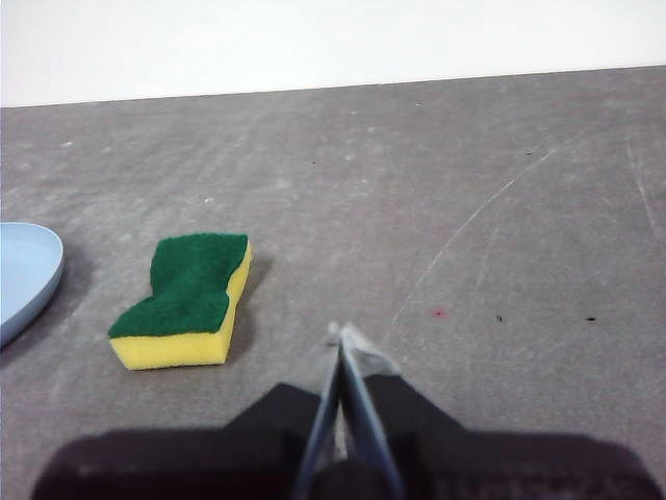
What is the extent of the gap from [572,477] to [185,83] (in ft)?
2.82

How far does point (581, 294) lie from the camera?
1.000ft

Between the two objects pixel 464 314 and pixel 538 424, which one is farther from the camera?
pixel 464 314

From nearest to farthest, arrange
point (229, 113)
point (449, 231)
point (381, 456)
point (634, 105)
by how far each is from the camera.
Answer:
point (381, 456), point (449, 231), point (634, 105), point (229, 113)

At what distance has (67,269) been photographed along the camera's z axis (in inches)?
15.52

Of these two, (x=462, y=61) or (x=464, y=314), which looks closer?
(x=464, y=314)

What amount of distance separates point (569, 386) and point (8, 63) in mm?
994

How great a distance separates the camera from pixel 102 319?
1.100 ft

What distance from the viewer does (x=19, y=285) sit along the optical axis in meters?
0.37

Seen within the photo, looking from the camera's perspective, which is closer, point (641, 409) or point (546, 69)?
point (641, 409)

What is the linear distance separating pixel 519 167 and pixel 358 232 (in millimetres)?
185

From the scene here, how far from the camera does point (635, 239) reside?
1.136 feet

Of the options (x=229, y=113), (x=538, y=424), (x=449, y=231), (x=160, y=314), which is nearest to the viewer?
(x=538, y=424)

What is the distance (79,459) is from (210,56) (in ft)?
2.67

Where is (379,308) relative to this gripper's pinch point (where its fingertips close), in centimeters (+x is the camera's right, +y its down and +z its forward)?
(2.6, 1.4, 18.0)

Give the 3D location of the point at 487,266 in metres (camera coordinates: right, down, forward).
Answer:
(0.105, 0.013, 0.338)

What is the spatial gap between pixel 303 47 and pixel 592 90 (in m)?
0.42

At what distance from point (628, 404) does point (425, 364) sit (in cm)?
10.2

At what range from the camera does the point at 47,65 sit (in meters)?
0.82

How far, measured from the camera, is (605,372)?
254mm

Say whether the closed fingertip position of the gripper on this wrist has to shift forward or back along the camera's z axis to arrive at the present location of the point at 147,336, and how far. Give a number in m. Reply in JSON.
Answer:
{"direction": "forward", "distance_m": 0.136}

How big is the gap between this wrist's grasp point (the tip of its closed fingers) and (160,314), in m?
0.18

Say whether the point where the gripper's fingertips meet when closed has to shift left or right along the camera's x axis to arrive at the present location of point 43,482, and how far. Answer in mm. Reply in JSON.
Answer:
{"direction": "left", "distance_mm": 34}

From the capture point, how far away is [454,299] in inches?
12.36

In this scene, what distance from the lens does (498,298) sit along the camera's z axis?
309mm

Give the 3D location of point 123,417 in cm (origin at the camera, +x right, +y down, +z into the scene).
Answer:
(-12.1, 9.4, 26.2)

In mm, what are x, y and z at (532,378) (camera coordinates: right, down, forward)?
(104, 71, 256)
